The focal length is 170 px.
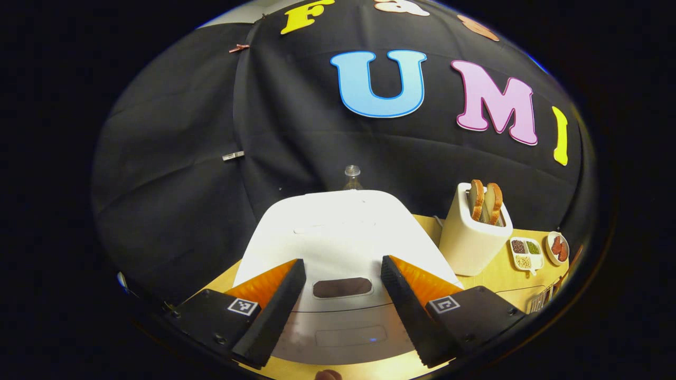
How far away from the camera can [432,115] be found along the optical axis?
40.7 cm

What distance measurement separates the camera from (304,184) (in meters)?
0.727

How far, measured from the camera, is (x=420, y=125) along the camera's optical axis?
1.438 feet

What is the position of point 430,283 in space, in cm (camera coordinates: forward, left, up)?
(9.1, -6.4, -7.2)

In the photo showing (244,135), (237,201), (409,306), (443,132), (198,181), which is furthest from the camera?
(237,201)

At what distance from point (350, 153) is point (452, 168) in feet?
1.169

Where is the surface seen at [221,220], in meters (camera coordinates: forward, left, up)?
(0.666, 0.569, -0.149)

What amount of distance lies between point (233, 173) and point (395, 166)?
0.708 meters

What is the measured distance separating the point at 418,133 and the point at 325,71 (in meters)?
0.406

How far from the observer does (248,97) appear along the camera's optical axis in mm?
575

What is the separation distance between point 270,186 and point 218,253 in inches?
19.54

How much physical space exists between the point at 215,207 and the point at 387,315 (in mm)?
813

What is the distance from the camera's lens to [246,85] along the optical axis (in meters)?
0.544

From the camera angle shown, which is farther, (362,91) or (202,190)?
(202,190)

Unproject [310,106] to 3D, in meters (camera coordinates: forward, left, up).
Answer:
(0.534, 0.106, 0.362)

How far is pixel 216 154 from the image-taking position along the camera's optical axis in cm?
59.0

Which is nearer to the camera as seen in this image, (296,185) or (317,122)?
(317,122)

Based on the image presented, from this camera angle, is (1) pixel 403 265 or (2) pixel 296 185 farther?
(2) pixel 296 185

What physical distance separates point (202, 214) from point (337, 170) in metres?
0.646

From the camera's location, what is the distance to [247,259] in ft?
0.561

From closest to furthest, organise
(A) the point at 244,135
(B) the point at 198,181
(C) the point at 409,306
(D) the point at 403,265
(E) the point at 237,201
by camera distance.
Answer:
1. (C) the point at 409,306
2. (D) the point at 403,265
3. (B) the point at 198,181
4. (A) the point at 244,135
5. (E) the point at 237,201

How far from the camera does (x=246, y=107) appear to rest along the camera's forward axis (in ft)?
1.962

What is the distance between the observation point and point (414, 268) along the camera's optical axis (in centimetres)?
11.6
